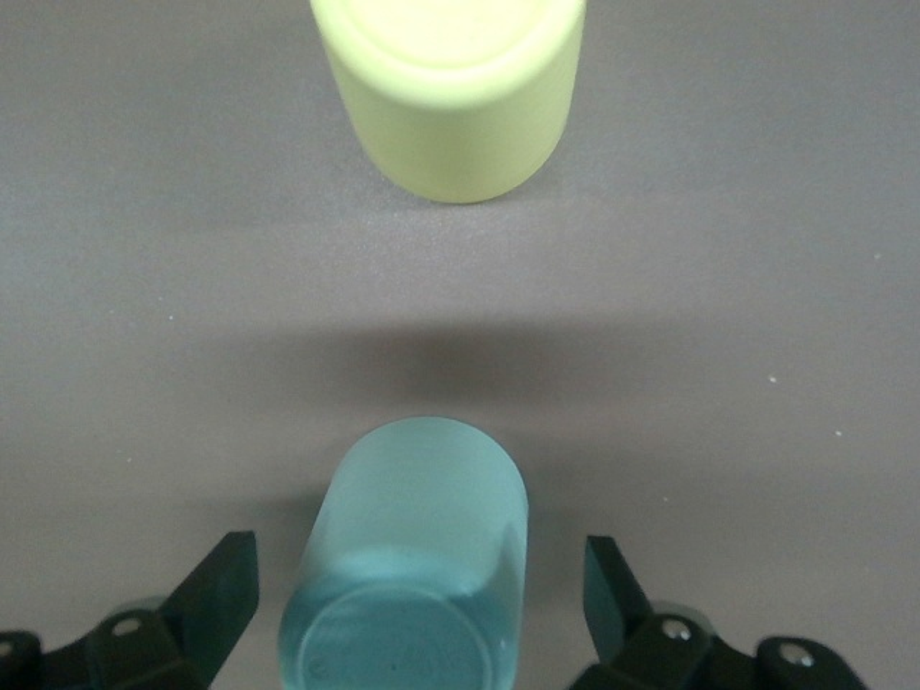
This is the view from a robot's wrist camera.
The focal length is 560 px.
Point the gripper at the yellow cup at (454, 86): going by the camera picture, up or down?

up

The gripper needs to line up with the yellow cup at (454, 86); what side-to-side move does that take? Give it in centimetres.

right by 0.9

